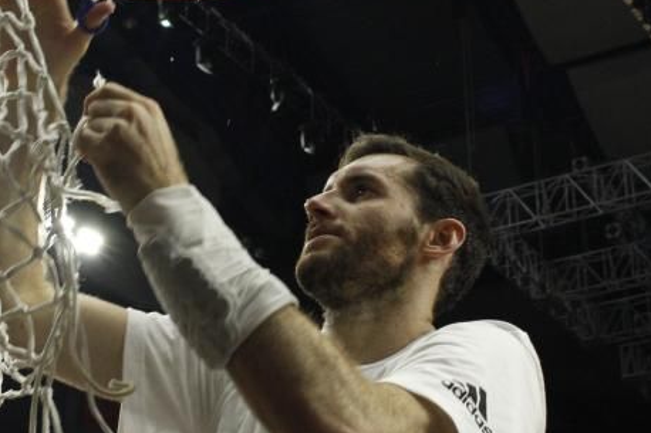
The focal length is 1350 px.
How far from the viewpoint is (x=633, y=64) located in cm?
1022

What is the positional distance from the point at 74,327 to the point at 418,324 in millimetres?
563

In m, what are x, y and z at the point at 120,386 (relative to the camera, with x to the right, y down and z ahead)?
(-0.27, 0.22, 1.74)

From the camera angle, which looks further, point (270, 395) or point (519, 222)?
point (519, 222)

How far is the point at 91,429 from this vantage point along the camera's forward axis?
596 inches

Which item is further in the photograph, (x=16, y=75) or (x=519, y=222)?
(x=519, y=222)

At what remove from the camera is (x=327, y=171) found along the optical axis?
1268 cm

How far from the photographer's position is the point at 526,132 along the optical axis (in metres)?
12.2

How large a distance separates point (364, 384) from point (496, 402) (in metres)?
0.28

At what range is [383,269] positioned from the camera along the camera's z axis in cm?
213

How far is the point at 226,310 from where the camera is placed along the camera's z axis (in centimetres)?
145

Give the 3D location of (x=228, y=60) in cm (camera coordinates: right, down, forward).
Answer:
(-81, -131, 1128)

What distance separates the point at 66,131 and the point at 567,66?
8777 mm

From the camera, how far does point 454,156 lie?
12.2m

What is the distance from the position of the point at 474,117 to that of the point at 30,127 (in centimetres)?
1007

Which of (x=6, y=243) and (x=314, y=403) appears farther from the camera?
(x=6, y=243)

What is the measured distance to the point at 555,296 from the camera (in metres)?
12.1

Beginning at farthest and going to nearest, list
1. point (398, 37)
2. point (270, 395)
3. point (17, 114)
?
point (398, 37), point (17, 114), point (270, 395)

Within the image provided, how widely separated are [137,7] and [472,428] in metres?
8.77

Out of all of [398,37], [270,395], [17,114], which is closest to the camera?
[270,395]

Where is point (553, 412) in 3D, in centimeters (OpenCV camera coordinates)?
(279, 240, 1664)

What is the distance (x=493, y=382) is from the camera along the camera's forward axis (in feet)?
5.95

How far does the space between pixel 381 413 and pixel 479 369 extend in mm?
280
